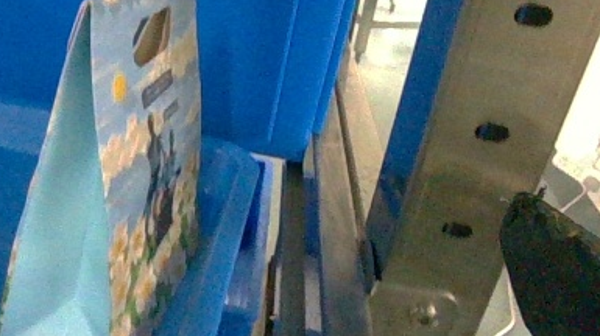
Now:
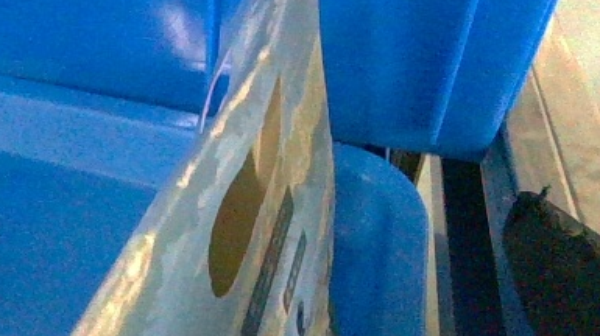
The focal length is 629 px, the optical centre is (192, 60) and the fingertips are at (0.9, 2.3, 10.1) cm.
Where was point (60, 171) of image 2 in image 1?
[8, 152]
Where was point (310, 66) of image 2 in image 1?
[188, 30]
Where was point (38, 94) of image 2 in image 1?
[4, 99]
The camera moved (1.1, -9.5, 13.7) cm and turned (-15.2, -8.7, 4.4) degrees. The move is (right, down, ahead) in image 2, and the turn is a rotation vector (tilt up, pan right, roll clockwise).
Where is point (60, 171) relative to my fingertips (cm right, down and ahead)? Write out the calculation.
Same point in image 1: (8, 152)
Lens distortion: small
With the camera's turn undone = (8, 152) rotated by (15.2, 8.7, -4.4) degrees = (110, -7)
Shift in y = -7 - 171 = -178 px
Pixels from centre = -7 - 60 = -67 px
Depth = (focal length × move down - pixels from centre × move ahead) / shift = (629 × (-9.5) - (-67) × 13.7) / (-178) = (-5975.5 - (-917.9)) / (-178) = -5057.6 / (-178) = 28.4 cm
Right of the camera = (x - centre x) × depth / focal length = (60 - 192) × 28.4 / 629 = -6.0 cm
Down from the camera = (y - centre y) × depth / focal length = (171 - 60) × 28.4 / 629 = 5.0 cm
From the fingertips = (right, down, depth) - fingertips = (-6.0, 5.0, 28.4) - (0.9, 2.3, 10.1) = (-6.9, 2.7, 18.3) cm
Between the fingers? no
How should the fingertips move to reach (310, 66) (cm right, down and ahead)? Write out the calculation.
Same point in image 1: (188, 30)
Lens distortion: small
With the camera's turn undone = (188, 30) rotated by (15.2, 8.7, -4.4) degrees = (278, -148)
Shift in y = -148 - 66 = -214 px
Pixels from centre = -148 - 60 = -208 px
Depth = (focal length × move down - pixels from centre × move ahead) / shift = (629 × (-9.5) - (-208) × 13.7) / (-214) = (-5975.5 - (-2849.6)) / (-214) = -3125.9 / (-214) = 14.6 cm
Right of the camera = (x - centre x) × depth / focal length = (310 - 192) × 14.6 / 629 = 2.7 cm
Down from the camera = (y - centre y) × depth / focal length = (66 - 60) × 14.6 / 629 = 0.1 cm
From the fingertips = (right, down, depth) - fingertips = (2.7, 0.1, 14.6) - (0.9, 2.3, 10.1) = (1.8, -2.2, 4.5) cm
Between the fingers? no
